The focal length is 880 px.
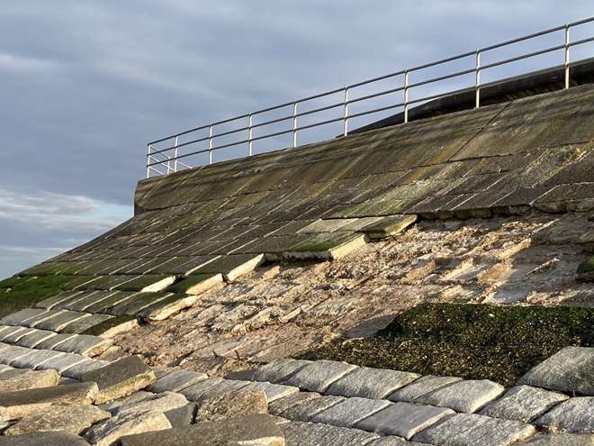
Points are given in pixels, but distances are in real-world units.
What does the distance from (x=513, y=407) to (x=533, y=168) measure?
20.5ft

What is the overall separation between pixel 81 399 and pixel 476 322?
3610 mm

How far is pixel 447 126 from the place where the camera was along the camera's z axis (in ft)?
49.9

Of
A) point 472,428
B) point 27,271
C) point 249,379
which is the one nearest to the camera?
point 472,428

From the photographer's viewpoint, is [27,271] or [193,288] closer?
[193,288]

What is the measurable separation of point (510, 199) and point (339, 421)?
5.08 m

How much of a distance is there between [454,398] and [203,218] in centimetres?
1320

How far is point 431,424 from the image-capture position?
5853 mm

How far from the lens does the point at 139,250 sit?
1746 cm

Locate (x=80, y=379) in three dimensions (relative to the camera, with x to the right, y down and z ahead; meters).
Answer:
(-2.18, 1.59, 8.93)

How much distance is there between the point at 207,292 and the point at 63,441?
5607 millimetres

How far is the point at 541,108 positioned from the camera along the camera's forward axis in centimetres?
1344

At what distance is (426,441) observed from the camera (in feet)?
18.5

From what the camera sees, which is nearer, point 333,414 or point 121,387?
point 333,414

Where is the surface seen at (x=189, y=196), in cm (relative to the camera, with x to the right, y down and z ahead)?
(-270, -63, 2265)

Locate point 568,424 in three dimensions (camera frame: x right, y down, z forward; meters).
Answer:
(1.72, 1.27, 5.36)

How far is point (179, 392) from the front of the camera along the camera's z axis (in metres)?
8.05

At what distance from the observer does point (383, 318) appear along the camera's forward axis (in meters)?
8.62

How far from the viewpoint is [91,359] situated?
10364 millimetres

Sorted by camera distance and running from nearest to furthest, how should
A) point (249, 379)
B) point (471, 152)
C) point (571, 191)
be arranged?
point (249, 379) → point (571, 191) → point (471, 152)

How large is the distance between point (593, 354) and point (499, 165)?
20.8ft

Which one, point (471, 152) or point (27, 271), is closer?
point (471, 152)

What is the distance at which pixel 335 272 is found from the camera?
1064cm
